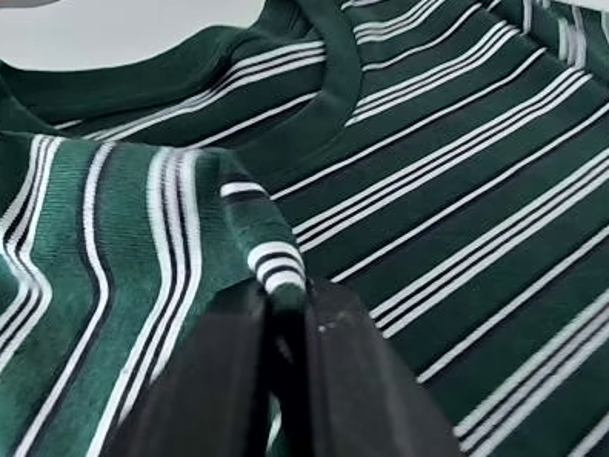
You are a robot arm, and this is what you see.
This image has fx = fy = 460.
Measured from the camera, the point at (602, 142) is 0.184 m away.
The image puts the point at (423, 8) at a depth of 0.224 m.
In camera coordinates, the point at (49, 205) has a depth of 0.118 m.
